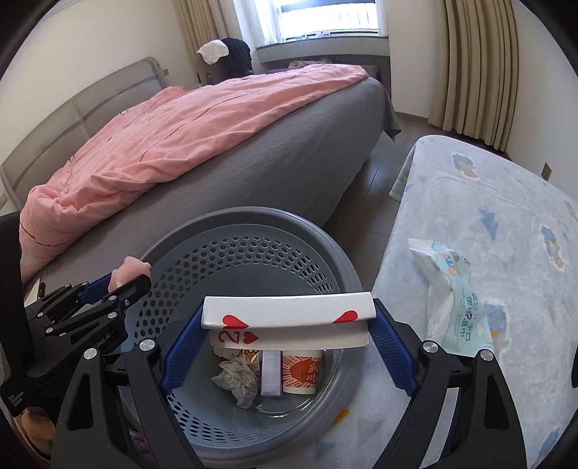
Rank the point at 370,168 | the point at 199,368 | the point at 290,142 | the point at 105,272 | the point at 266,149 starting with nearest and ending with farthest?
the point at 105,272 → the point at 199,368 → the point at 266,149 → the point at 290,142 → the point at 370,168

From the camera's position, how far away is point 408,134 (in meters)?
1.336

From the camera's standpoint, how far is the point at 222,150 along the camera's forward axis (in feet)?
1.126

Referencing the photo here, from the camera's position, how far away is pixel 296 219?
8.74 inches

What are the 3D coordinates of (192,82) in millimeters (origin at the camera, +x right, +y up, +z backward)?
(-1172, 1919, -1978)

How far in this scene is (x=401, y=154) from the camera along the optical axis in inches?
46.19

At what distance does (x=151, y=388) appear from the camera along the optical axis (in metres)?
0.046

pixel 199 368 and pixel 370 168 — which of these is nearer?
pixel 199 368

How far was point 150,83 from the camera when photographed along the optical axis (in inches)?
56.17

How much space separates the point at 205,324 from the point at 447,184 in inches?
13.14

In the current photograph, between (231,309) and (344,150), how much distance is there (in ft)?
1.911

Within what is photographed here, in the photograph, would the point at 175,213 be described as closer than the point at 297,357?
Yes

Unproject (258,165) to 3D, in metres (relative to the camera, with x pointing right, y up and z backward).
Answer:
(-0.052, 0.128, -0.353)

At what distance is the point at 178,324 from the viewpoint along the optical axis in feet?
0.272

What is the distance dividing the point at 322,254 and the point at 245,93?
48.6 centimetres

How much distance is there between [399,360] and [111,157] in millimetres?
653

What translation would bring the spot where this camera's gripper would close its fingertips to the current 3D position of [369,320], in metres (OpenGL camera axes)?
(0.041, -0.005, 0.023)

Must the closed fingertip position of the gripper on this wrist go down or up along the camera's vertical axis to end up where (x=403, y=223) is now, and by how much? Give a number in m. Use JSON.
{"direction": "up", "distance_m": 0.056}

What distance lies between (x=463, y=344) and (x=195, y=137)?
46.3cm

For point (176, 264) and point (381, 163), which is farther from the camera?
point (381, 163)

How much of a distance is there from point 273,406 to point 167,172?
0.418 m

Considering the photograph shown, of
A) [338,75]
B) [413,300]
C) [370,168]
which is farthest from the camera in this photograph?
[370,168]

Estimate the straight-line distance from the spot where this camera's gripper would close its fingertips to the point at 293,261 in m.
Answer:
0.142

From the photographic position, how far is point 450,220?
0.692 feet

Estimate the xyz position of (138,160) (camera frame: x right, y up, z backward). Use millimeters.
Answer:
(-278, 149, -317)

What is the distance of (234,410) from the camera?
0.286 m

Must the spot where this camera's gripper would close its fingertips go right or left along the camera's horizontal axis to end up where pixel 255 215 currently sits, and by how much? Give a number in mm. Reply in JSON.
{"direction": "left", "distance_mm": 40}
